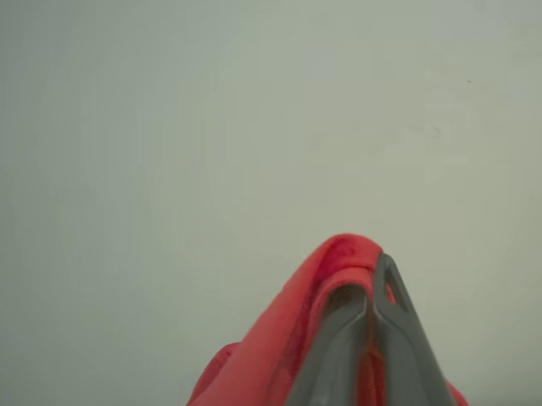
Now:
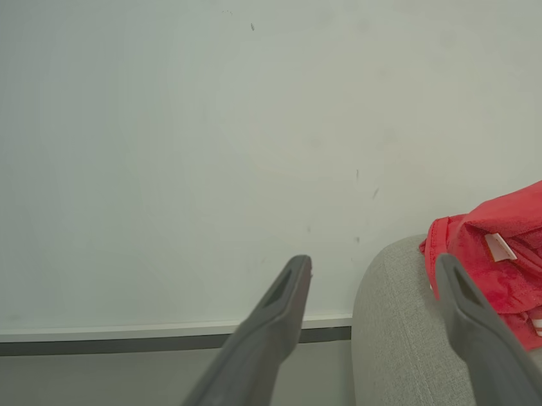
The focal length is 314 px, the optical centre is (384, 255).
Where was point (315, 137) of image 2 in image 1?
[221, 301]
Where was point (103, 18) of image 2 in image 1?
[51, 185]
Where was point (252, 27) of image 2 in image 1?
[182, 213]
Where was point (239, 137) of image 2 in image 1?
[150, 292]
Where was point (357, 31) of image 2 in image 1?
[271, 229]
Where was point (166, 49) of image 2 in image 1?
[101, 217]
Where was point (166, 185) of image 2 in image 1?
[70, 322]
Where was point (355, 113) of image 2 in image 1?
[261, 287]
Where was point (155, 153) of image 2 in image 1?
[67, 294]
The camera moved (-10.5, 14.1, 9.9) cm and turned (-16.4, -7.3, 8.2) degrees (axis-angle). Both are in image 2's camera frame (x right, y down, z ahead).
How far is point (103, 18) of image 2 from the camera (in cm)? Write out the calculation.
Same point in image 1: (51, 185)
Lens distortion: too large to triangulate
Depth: about 38.8 cm
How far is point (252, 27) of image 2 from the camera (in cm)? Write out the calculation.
Same point in image 1: (182, 213)
Lens distortion: too large to triangulate
Depth: about 42.0 cm
